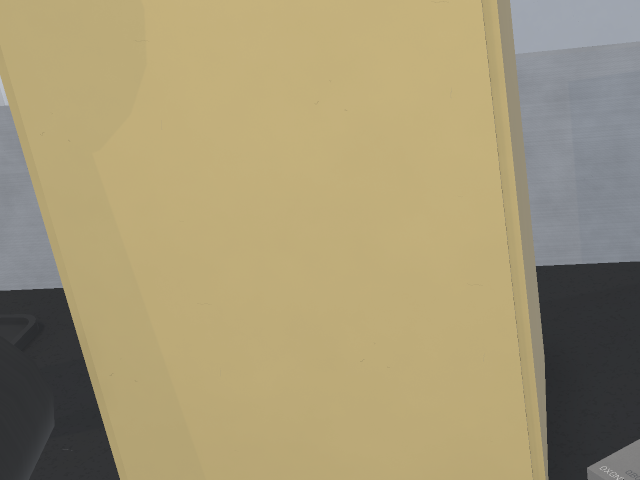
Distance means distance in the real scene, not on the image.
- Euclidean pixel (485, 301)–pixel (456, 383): 0.06 m
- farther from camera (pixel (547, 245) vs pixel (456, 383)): pixel (547, 245)
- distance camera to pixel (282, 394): 0.64 m
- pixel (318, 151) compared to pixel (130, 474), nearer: pixel (318, 151)
